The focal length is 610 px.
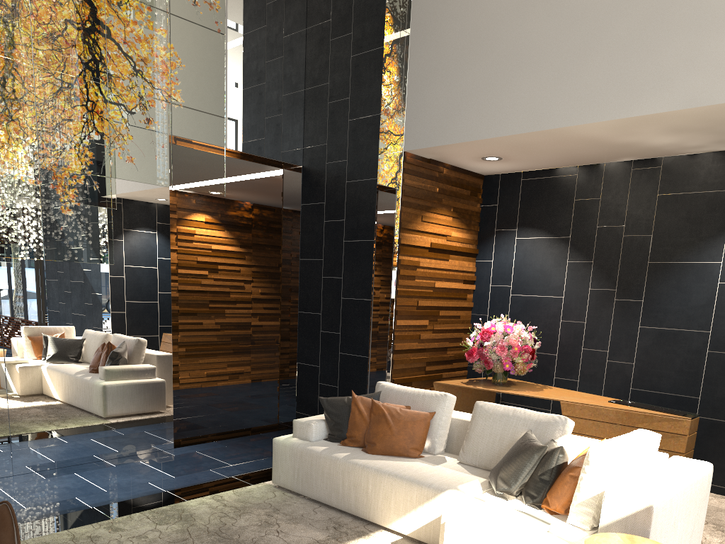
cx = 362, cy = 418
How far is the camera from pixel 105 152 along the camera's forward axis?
13.2 feet

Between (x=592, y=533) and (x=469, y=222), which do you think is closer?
(x=592, y=533)

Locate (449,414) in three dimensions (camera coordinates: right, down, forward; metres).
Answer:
(0.63, -0.03, 4.43)

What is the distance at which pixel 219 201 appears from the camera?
9000 mm

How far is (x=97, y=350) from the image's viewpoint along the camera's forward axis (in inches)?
202

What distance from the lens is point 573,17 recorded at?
4315mm

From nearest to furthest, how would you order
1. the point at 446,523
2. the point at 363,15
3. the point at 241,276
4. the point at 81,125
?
the point at 446,523
the point at 81,125
the point at 363,15
the point at 241,276

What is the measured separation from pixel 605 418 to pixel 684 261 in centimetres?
155

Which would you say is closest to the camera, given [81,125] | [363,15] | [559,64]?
[81,125]

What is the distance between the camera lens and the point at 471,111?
4.95m

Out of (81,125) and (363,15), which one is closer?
(81,125)

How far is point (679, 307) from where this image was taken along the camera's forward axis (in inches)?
207

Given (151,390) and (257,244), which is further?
(257,244)

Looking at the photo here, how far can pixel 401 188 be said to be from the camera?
18.2 feet

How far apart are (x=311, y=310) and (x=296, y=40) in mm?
2629

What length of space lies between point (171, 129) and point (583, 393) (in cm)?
401

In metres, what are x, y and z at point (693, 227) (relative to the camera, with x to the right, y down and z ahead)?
(2.77, -1.60, 5.10)

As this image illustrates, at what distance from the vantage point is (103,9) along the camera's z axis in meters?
3.87

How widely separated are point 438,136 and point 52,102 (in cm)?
297

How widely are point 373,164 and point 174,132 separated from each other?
2016 millimetres

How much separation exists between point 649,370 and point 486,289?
1.88m

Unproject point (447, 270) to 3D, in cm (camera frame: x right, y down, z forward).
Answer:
(87, -151, 623)

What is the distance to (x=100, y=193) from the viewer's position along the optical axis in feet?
13.3
